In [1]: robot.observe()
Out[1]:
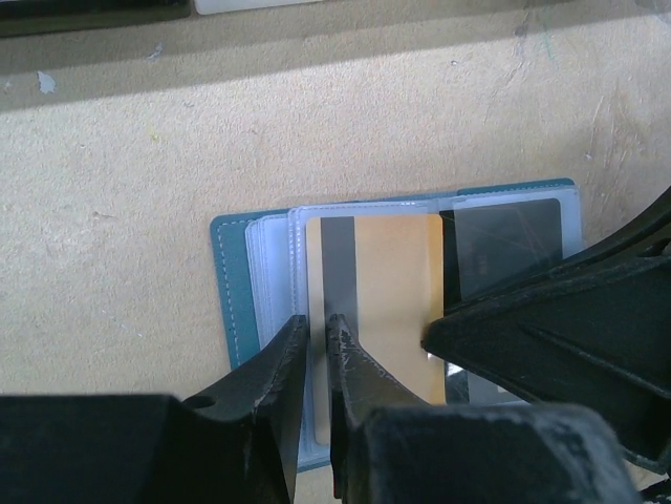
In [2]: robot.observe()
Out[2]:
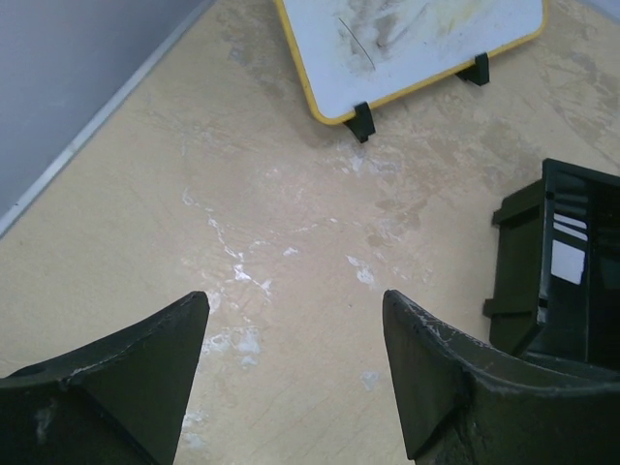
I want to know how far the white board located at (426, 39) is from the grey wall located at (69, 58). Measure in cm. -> 33.1 centimetres.
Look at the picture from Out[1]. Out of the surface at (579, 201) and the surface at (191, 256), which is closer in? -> The surface at (191, 256).
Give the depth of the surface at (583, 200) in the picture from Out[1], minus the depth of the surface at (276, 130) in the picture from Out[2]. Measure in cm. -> -18.2 centimetres.
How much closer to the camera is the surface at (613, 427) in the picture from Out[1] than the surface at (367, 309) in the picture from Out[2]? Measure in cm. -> 21.4 centimetres.
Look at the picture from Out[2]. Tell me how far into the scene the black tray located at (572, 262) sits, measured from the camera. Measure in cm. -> 37.4 centimetres.
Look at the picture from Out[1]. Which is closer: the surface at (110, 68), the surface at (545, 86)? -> The surface at (110, 68).
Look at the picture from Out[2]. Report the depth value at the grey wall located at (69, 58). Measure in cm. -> 33.3 centimetres.
